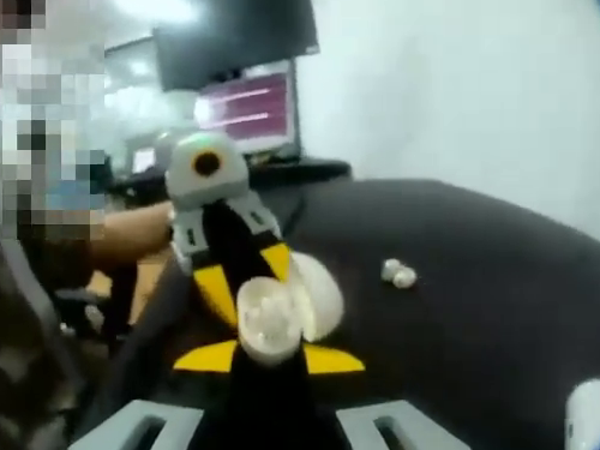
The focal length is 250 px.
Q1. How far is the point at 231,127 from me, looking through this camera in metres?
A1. 0.78

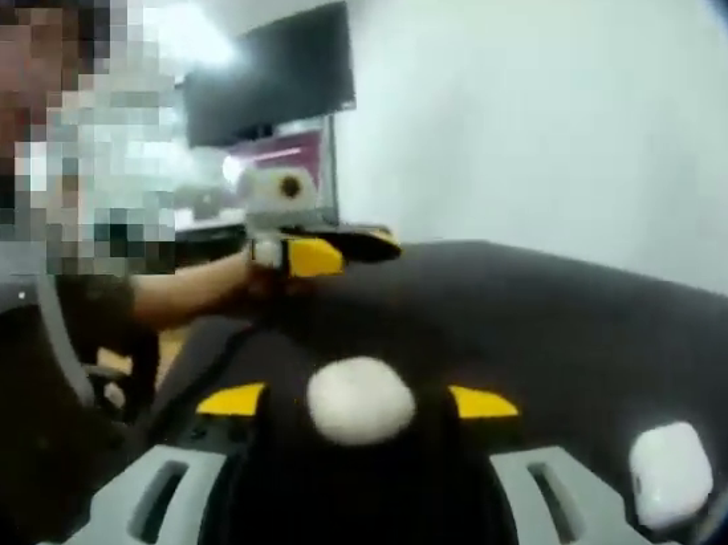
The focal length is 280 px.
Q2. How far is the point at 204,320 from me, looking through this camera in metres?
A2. 0.29

